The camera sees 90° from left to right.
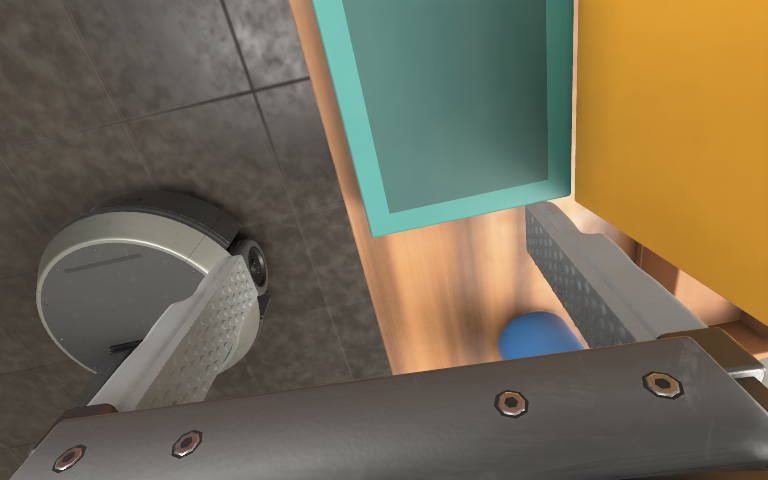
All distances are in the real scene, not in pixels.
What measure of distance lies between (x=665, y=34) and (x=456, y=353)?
1.053 feet

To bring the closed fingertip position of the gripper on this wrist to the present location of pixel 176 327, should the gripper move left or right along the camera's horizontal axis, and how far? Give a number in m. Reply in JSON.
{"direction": "left", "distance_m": 0.061}

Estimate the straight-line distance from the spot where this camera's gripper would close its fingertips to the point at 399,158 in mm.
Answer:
109

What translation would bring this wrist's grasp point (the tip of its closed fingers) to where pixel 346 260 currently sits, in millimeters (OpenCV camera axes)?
(-118, 60, 1067)

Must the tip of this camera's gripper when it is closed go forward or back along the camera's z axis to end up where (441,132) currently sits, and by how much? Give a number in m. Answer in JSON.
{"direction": "forward", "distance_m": 0.086}

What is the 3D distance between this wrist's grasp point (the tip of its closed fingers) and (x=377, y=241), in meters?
0.19

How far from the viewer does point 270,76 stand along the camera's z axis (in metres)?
0.97

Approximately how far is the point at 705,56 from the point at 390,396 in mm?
170

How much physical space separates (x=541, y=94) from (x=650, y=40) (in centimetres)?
6.9

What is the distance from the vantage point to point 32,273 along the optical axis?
118.2cm

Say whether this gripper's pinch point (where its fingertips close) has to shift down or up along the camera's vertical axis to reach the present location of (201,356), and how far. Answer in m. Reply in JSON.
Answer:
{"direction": "down", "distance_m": 0.031}

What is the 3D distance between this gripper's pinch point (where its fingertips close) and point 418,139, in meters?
0.11

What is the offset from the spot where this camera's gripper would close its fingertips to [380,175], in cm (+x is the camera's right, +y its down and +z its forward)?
(-0.2, -4.6, 9.7)

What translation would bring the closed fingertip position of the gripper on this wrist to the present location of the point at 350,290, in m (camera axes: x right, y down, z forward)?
(-0.110, 0.162, 1.119)

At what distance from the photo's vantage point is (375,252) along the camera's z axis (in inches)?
13.53

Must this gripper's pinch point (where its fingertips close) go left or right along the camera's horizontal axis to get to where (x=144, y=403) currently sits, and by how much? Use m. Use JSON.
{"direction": "left", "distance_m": 0.057}

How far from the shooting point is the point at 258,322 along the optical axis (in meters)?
1.07

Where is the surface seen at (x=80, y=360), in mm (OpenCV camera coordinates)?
(-804, 319, 1022)

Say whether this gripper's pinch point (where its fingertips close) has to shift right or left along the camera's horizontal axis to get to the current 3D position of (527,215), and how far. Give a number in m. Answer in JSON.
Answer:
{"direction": "right", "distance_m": 0.053}

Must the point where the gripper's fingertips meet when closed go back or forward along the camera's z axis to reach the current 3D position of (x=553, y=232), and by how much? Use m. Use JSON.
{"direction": "back", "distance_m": 0.032}
